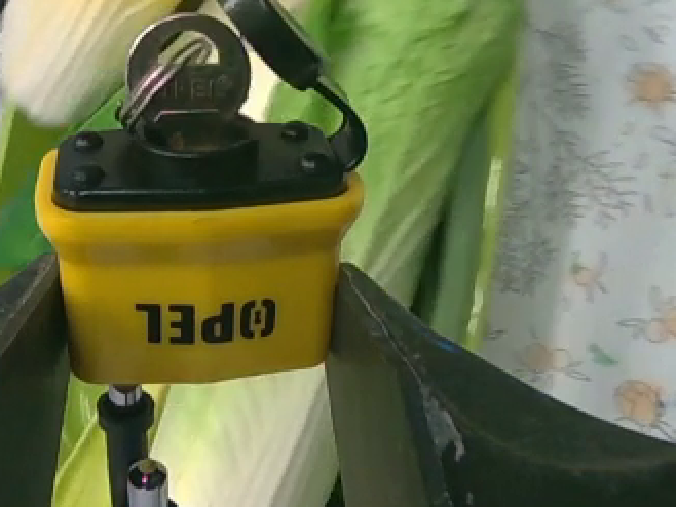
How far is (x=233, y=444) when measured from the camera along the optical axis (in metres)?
0.302

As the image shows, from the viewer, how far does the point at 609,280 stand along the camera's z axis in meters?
0.383

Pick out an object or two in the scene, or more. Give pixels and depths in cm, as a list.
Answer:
- black shackle (126,501): 14.7 cm
- yellow padlock (200,276): 11.5 cm
- silver key (183,70): 11.4 cm

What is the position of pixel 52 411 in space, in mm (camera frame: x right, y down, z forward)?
(-42, 23, 115)

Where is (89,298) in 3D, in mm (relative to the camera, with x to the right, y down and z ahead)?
(-37, 7, 117)

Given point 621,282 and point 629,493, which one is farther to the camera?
point 621,282

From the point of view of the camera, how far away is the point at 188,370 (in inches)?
4.81

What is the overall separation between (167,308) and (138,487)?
4.5 cm

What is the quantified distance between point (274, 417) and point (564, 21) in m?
0.233

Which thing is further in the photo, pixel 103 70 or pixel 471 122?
pixel 103 70

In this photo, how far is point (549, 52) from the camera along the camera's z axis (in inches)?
15.53

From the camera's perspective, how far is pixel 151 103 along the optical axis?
114 millimetres

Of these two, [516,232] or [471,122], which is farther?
[516,232]

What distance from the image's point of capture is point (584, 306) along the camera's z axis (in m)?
0.386

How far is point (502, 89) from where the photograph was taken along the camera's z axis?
1.038 ft

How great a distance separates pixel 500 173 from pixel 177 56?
0.224 meters

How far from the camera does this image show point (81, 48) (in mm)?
358

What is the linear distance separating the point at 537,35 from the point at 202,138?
316mm
